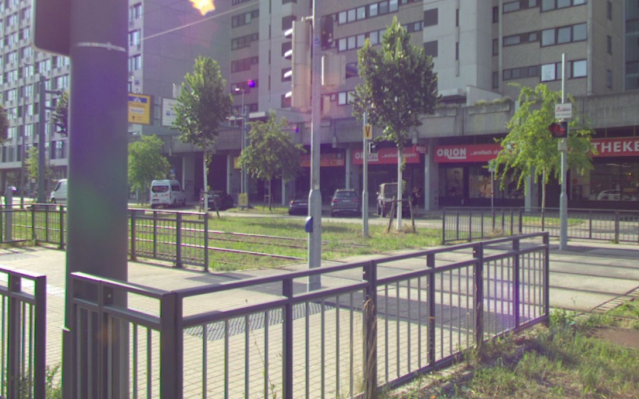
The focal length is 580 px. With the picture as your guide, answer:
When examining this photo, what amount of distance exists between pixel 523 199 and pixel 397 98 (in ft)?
87.6

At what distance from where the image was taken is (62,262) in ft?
36.4

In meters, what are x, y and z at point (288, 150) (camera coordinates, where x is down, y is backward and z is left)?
(-3.36, -40.34, 2.10)

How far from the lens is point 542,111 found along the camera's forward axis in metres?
27.8

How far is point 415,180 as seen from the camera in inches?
1862

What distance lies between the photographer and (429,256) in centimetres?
1228

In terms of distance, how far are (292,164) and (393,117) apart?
79.6ft

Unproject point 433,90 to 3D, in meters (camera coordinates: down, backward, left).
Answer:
(-3.40, -18.45, -3.66)

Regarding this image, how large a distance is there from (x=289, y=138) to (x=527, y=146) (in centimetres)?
1718

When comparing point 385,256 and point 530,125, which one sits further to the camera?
point 530,125

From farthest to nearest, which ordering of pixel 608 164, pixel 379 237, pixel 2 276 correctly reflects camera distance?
1. pixel 608 164
2. pixel 379 237
3. pixel 2 276

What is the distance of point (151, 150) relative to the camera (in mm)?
52046

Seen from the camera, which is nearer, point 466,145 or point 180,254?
point 180,254

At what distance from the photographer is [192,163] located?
2373 inches

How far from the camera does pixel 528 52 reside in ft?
153

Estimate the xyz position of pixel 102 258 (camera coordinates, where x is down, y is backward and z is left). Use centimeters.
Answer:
(109, -1139, 414)

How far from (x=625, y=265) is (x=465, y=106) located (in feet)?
114

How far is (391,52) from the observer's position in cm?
1776

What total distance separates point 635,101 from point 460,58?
2013 centimetres

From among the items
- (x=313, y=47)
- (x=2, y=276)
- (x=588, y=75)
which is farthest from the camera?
(x=588, y=75)

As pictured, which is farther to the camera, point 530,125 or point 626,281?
point 530,125

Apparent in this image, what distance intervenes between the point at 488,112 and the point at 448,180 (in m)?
10.7

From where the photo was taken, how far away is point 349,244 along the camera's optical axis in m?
14.8
